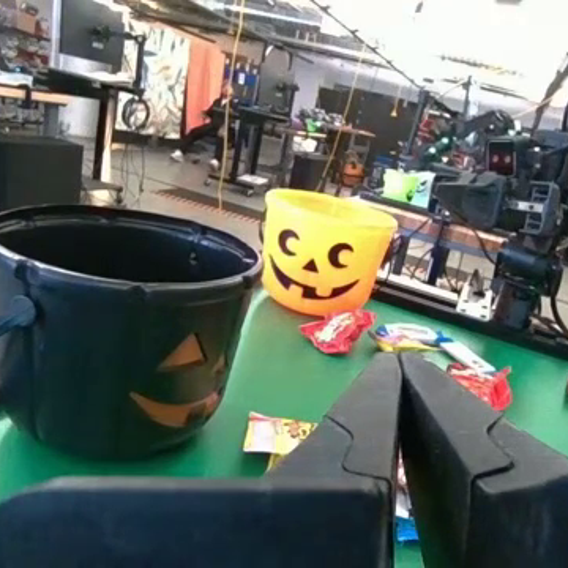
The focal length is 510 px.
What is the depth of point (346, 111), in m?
4.641
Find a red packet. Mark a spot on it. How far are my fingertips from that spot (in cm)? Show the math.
Where the fingertips would meet: pixel (402, 378), depth ≈ 11.0 cm
Red packet: pixel (332, 332), depth ≈ 57.8 cm
Forward = object depth - fingertip depth = 57.8 - 11.0 = 46.8 cm
Right of the fingertips ≈ -3.6 cm
Down from the fingertips ≈ 3.0 cm
Distance = √(forward² + right² + down²) = √(46.8² + (-3.6)² + 3.0²) = 47.0 cm
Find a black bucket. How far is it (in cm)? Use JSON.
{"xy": [122, 284], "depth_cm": 26.7}
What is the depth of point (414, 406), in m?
0.084
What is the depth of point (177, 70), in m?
4.360
